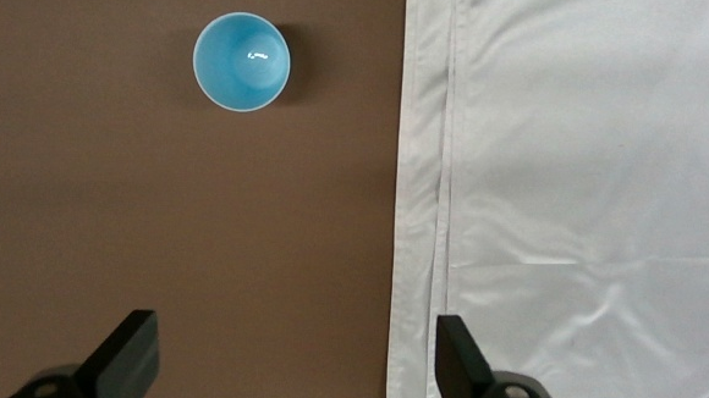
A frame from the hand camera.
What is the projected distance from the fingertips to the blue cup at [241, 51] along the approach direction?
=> 295 mm
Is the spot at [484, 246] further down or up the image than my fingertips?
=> up
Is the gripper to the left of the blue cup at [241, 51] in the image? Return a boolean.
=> false
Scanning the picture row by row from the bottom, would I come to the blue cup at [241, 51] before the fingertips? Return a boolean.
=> false
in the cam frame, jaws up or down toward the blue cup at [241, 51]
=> up
